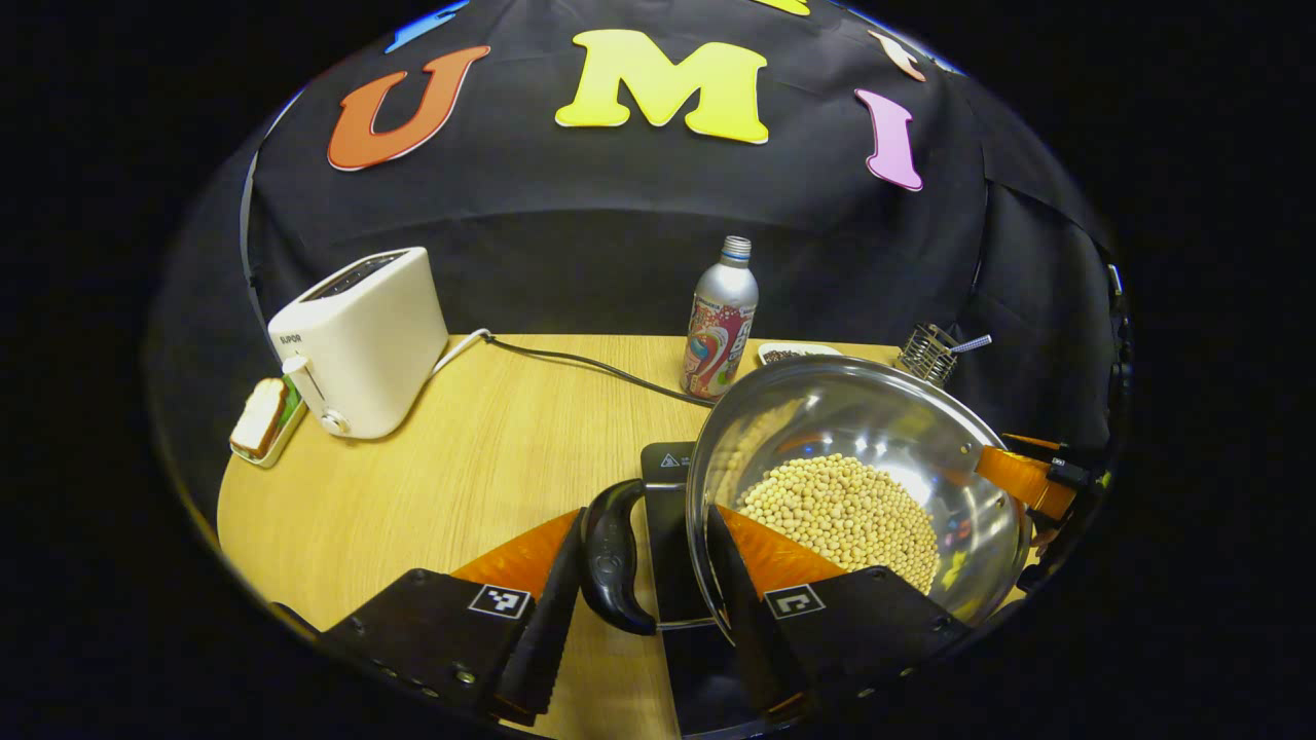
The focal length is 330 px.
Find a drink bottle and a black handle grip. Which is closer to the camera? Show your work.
Drink bottle: pixel (720, 319), depth: about 28.1 cm
Black handle grip: pixel (612, 560), depth: about 10.1 cm
Depths: 10.1 < 28.1
Answer: black handle grip
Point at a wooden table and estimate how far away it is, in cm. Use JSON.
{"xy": [473, 463], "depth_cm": 24.5}
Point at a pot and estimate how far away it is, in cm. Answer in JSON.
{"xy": [858, 483], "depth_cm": 18.9}
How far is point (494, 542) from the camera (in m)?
0.189
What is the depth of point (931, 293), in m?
0.503
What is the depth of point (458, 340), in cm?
39.5
